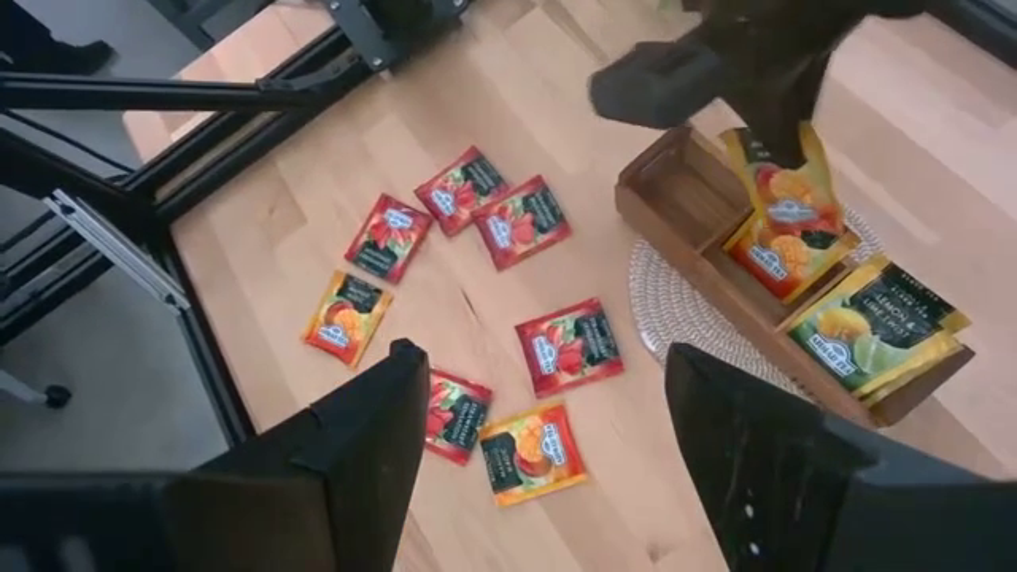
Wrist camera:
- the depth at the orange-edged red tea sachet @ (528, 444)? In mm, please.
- 417 mm.
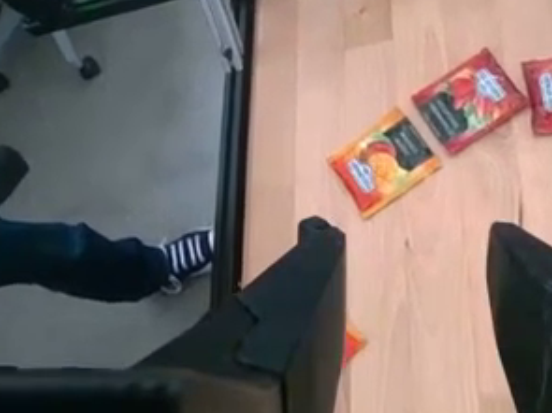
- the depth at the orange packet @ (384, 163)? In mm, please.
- 502 mm.
